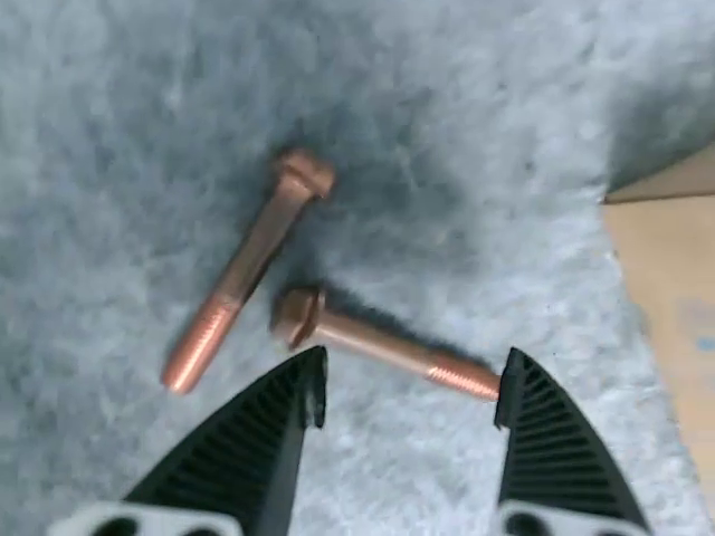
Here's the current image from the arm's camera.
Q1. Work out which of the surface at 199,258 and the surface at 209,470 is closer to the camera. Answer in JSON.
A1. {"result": "surface at 209,470"}

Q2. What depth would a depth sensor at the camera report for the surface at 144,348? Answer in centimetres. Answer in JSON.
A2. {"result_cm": 13.3}

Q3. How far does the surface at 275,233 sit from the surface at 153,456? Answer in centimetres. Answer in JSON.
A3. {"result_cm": 6.8}

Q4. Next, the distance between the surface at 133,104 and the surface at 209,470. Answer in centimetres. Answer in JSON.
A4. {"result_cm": 9.4}

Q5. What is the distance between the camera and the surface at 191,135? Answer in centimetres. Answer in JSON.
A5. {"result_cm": 13.2}

